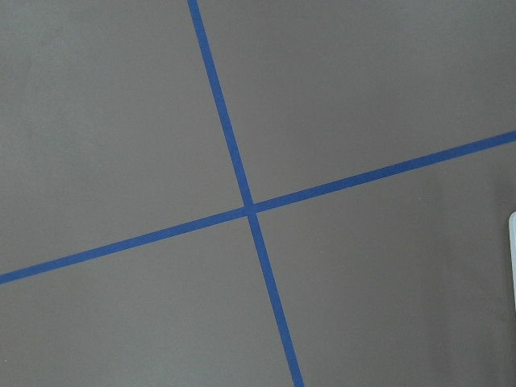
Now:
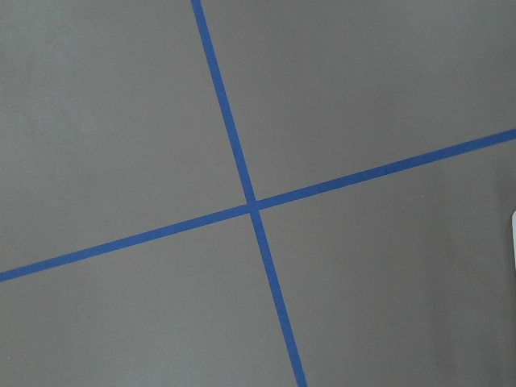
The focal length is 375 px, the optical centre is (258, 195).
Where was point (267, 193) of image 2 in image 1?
[264, 195]
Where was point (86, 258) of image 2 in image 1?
[84, 261]
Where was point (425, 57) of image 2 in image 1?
[423, 60]
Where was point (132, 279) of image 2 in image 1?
[130, 282]
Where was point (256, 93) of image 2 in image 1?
[254, 95]
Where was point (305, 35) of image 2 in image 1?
[302, 38]
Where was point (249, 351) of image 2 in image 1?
[247, 354]
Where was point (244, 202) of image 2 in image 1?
[242, 205]
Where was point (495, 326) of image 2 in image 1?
[492, 329]
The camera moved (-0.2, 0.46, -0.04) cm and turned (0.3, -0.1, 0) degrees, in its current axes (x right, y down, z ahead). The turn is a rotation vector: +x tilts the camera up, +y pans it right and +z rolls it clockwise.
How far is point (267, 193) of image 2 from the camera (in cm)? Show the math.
Match in image 1: (264, 195)
Lens distortion: small
With the camera's turn undone = (264, 195) rotated by (-0.3, 0.1, 0) degrees = (265, 197)
Parallax in y = 197 − 193 = 4 px, too small to triangulate
Depth ≈ 38.3 cm
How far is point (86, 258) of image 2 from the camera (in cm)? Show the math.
Match in image 1: (84, 261)
Lens distortion: small
With the camera's turn undone = (84, 261) rotated by (-0.3, 0.1, 0) degrees = (85, 263)
Parallax in y = 263 − 258 = 5 px, too small to triangulate
Depth ≈ 39.9 cm
